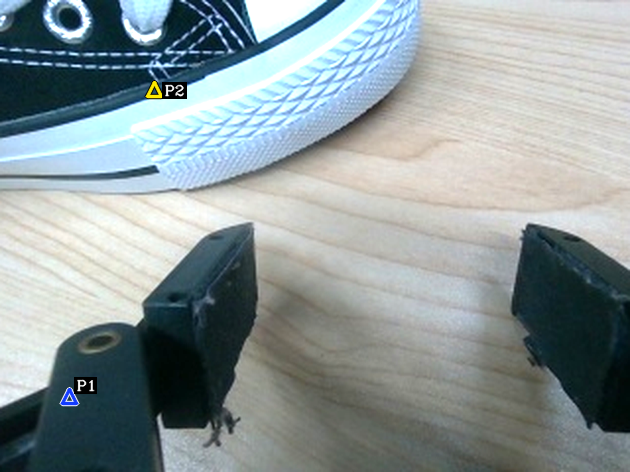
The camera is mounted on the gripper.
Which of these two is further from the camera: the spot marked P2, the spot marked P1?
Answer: spot marked P2
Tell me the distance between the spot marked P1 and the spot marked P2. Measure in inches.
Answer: 3
